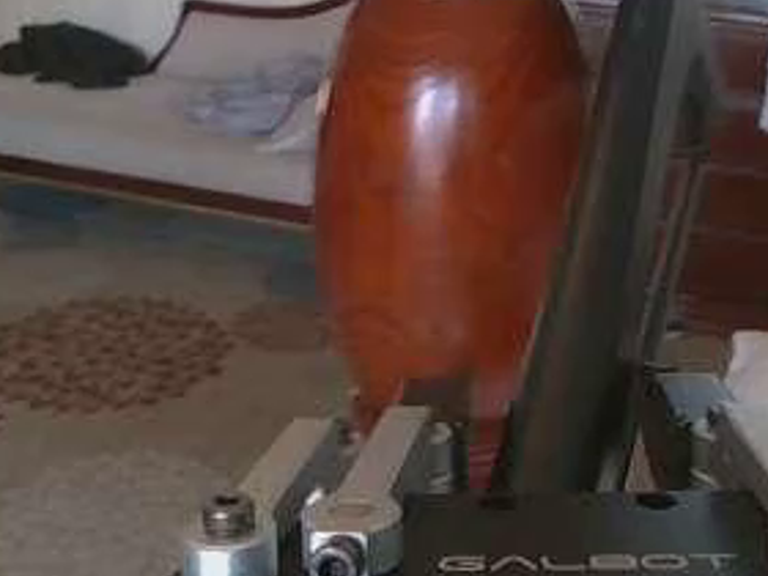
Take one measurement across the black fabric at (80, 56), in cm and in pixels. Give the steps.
Physical size ≈ 44.0 cm
Edge pixels: (8, 43), (146, 69)
Apparent size = √((146 - 8)² + (69 - 43)²) = 140 px
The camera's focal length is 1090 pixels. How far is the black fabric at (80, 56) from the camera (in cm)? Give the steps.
Depth = focal length · physical size / apparent size = 1090 · 44.0 / 140 = 342.6 cm
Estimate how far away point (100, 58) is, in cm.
345.5
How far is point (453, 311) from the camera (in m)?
0.284
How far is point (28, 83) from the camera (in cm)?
328.7
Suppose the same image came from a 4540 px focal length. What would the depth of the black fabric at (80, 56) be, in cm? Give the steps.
Depth = focal length · physical size / apparent size = 4540 · 44.0 / 140 = 1426.9 cm
